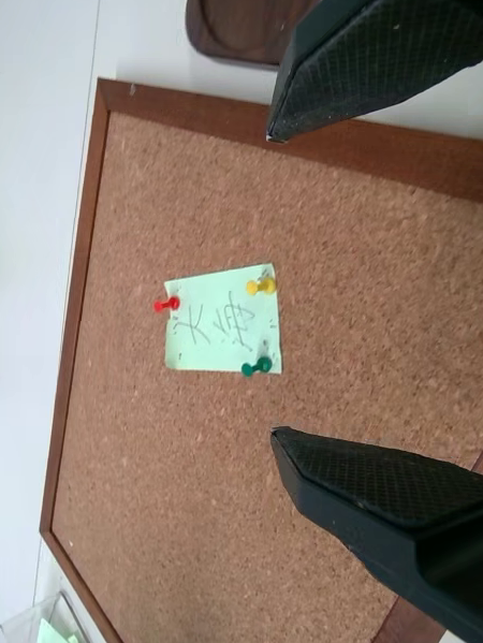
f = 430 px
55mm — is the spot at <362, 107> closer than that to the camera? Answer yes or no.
No.
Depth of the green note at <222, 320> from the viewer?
Its depth is about 212mm.
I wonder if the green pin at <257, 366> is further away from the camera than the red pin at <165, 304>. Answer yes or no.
No.
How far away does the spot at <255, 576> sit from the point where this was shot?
That's 213mm.
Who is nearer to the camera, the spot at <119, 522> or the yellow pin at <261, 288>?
The yellow pin at <261, 288>, I think.
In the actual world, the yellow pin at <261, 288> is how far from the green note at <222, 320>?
Roughly 37mm in a straight line.
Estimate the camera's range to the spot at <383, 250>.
Depth: 154mm.
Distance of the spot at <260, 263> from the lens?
I'd say 194mm.
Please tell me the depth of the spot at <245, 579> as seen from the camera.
Roughly 218mm from the viewpoint.
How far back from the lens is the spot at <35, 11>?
It's 342mm away.
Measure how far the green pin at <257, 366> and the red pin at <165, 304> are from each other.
That's roughly 69mm.
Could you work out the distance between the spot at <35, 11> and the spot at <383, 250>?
roughly 364mm
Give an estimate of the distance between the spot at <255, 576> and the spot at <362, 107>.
216mm
